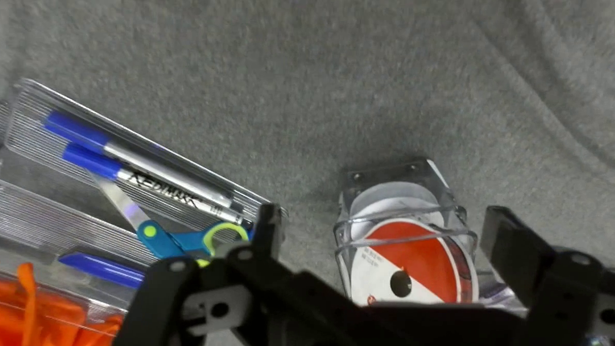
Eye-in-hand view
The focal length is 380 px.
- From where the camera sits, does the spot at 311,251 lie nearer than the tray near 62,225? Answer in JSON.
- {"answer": false}
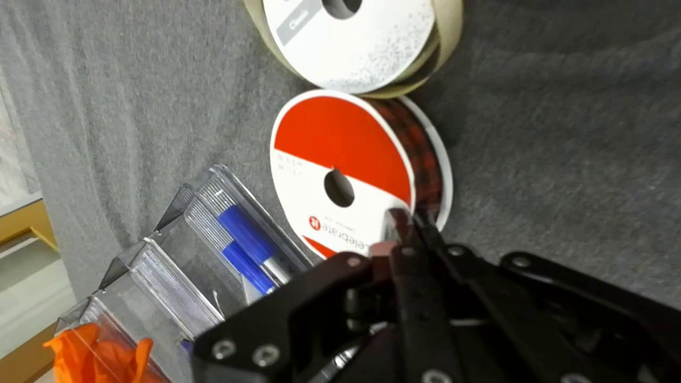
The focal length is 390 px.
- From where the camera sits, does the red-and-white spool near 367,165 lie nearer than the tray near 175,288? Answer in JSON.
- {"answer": true}
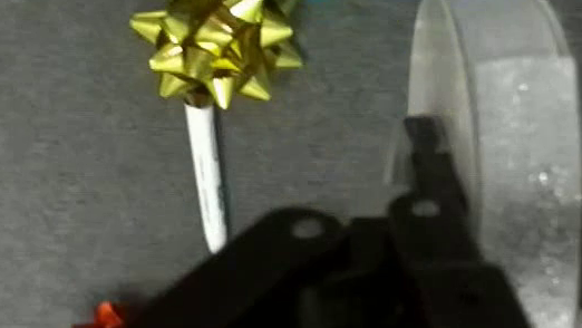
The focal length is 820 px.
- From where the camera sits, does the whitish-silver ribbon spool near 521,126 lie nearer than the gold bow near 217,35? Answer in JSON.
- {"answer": true}
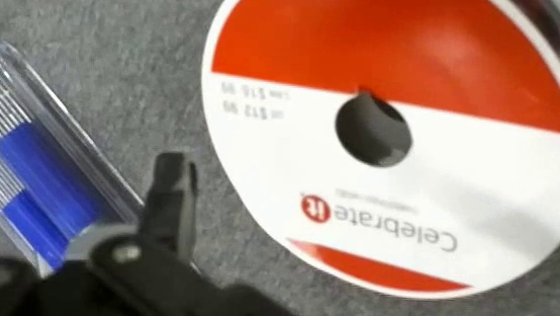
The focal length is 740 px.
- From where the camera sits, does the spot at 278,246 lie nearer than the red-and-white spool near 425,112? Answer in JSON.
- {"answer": false}
